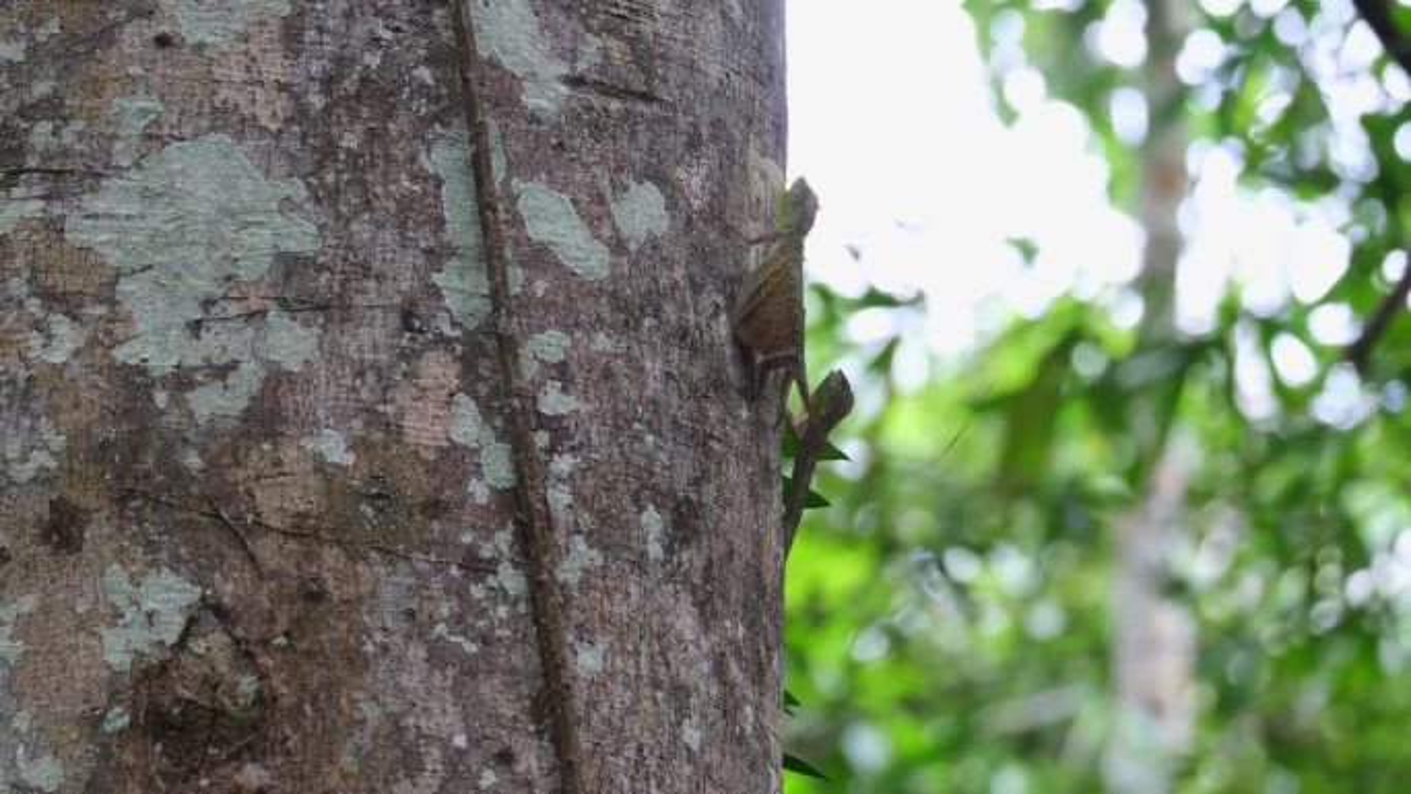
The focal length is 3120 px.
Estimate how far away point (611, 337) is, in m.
1.074
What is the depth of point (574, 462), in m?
1.051
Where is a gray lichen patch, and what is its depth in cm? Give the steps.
Location: (199, 265)
Edge pixels: (163, 149), (242, 409)
Size in the image = √((242 - 163)² + (409 - 149)²) = 272 px
Physical size ≈ 9.0 cm
Distance from the camera = focal length · physical size / size in the image = 3120 · 9.0 / 272 = 103.2 cm
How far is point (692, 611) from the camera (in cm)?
106.3
